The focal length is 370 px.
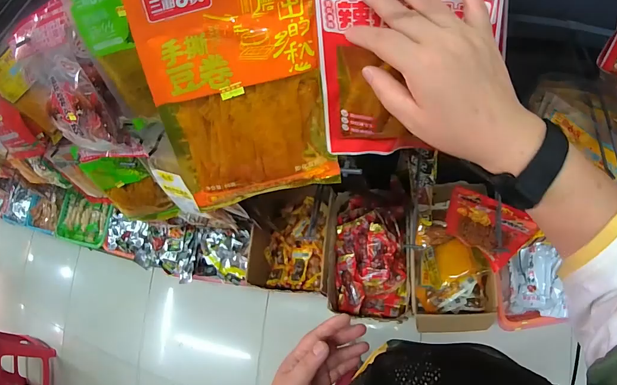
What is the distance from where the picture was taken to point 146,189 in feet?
2.421

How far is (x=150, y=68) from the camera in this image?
298mm

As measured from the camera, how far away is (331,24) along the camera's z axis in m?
0.285

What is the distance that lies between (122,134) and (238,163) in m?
0.247

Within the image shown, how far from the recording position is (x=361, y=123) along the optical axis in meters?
0.361

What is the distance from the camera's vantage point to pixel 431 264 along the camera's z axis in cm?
108.4

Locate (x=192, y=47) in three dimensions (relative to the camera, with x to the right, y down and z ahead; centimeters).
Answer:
(-10.7, -12.4, 29.3)

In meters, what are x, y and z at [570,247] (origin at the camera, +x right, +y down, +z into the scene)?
(0.192, 0.045, 0.220)

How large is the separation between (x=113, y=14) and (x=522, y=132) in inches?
15.76

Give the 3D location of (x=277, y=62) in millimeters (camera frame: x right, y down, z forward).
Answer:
(-31, -115, 315)

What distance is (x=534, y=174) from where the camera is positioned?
0.679ft

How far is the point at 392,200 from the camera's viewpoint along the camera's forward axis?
43.26 inches

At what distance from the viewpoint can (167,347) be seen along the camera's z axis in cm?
457.8

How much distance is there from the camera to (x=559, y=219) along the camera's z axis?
0.214 metres
